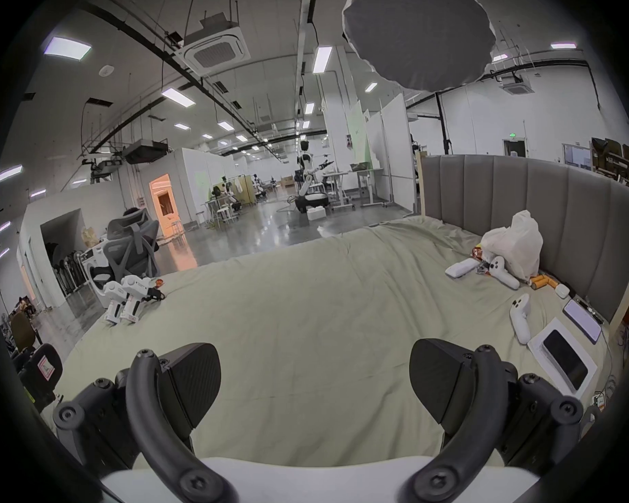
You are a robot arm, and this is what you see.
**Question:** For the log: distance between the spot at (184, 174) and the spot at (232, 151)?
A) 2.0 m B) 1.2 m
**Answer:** A)

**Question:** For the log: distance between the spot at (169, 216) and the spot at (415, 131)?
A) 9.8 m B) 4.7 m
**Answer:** A)

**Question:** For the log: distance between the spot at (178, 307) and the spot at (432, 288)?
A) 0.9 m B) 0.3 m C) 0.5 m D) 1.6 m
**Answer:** A)

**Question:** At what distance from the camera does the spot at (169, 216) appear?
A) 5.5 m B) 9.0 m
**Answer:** A)

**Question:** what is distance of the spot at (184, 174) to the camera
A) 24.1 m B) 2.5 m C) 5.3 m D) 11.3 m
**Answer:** C)

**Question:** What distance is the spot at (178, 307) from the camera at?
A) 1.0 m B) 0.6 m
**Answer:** B)

